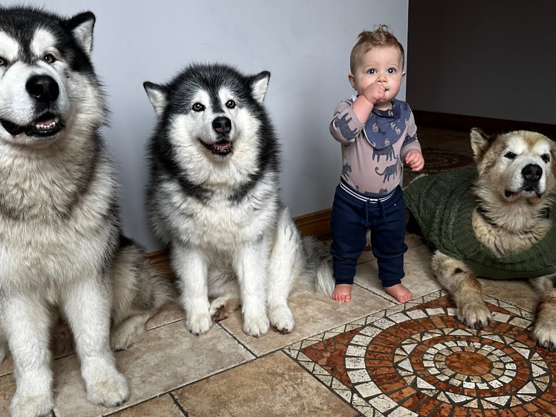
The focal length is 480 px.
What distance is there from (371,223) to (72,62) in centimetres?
159

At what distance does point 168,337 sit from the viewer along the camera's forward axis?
2308mm

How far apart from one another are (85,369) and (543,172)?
2270 mm

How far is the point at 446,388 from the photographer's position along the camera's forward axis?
1.87 metres

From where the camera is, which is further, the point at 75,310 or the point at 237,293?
the point at 237,293

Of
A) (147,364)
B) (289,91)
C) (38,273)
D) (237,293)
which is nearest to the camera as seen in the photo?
(38,273)

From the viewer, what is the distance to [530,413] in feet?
5.72

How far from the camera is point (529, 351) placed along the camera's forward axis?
210 cm

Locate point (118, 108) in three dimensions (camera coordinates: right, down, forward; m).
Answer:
(-0.86, -0.54, 2.56)

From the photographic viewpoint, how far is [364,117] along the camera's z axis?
7.40 feet

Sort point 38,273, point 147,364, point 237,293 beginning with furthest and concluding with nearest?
point 237,293 > point 147,364 > point 38,273

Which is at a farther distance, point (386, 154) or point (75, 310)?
point (386, 154)

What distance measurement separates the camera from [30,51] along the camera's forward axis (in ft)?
4.99

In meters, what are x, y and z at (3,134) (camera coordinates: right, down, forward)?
(-0.89, -0.24, 1.53)

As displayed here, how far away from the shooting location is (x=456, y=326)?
2303 millimetres

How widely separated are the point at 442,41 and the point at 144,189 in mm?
6014

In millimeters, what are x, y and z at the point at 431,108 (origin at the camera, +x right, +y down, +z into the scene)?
(2371, -1554, 7574)

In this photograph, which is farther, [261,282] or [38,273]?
[261,282]

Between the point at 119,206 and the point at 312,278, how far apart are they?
3.63ft

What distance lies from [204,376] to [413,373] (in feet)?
2.80

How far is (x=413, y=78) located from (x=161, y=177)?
6.38 m

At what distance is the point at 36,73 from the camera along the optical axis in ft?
4.76

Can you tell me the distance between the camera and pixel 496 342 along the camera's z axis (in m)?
2.17
